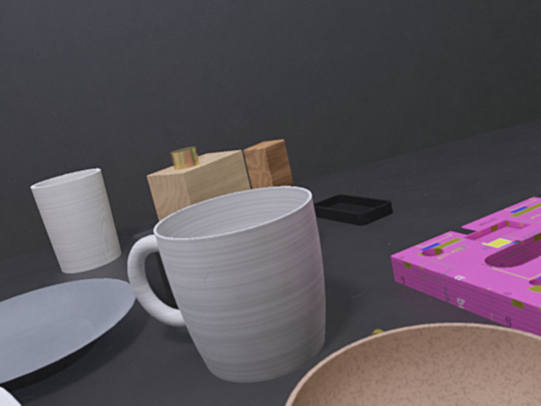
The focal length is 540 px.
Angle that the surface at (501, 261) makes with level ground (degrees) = 90
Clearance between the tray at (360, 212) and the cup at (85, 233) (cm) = 21
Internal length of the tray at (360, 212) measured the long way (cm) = 8
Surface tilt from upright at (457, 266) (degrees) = 90
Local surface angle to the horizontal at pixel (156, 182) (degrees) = 90
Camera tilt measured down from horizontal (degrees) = 14
